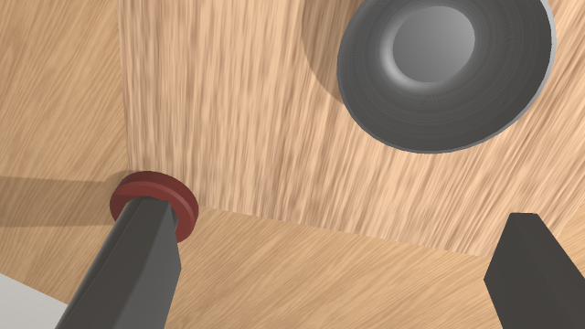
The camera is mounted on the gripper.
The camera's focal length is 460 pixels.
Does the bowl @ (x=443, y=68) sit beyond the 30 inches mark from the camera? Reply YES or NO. NO
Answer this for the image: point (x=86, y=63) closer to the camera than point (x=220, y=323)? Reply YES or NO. YES
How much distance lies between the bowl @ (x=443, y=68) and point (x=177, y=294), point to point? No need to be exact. Approx. 16 inches
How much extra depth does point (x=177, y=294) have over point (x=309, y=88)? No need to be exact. Approx. 7 inches
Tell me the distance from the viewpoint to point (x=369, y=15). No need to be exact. Approx. 13 inches
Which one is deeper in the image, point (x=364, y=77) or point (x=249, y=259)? Point (x=249, y=259)
